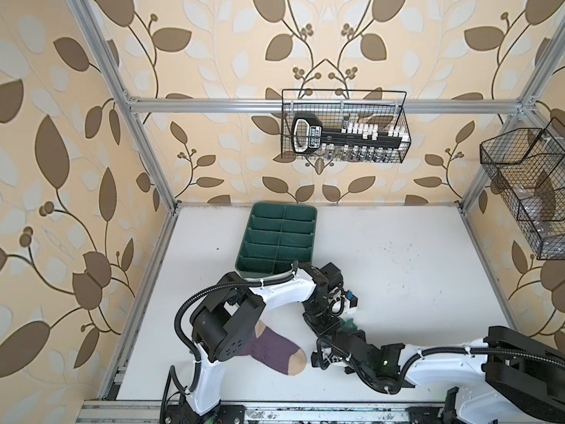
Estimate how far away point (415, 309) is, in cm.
94.4
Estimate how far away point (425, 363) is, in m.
0.562
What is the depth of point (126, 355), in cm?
87.5
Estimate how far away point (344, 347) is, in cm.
65.8
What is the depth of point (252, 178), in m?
1.161
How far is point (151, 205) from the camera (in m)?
1.152
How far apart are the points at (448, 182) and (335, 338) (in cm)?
75.8
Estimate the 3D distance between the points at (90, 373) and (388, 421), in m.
0.787
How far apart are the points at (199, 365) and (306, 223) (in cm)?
63.6
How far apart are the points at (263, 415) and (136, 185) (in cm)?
81.4
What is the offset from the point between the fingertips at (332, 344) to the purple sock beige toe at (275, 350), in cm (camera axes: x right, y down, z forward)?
-16.1, 1.8, 0.3
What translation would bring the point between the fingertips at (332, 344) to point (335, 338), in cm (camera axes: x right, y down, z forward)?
0.4, -2.2, -1.6
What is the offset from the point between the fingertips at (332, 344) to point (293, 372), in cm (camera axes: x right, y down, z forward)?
-11.0, 6.6, -3.0
